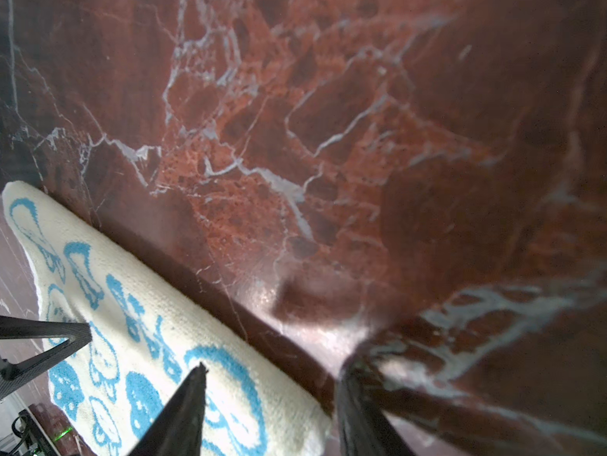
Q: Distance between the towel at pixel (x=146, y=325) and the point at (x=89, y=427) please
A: 20.5 cm.
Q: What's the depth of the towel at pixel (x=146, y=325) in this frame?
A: 13.4 cm.
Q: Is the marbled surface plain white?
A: No, it is reddish-brown with pale veins.
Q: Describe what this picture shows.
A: A cream cloth with blue patterns lies on a shiny reddish-brown marbled surface, with dark gripper fingers at the bottom edge and another dark gripper-like tool touching the cloth at the left.
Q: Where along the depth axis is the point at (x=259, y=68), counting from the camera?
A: 8.3 cm.
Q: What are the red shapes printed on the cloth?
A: The shapes on the cloth are blue, not red.
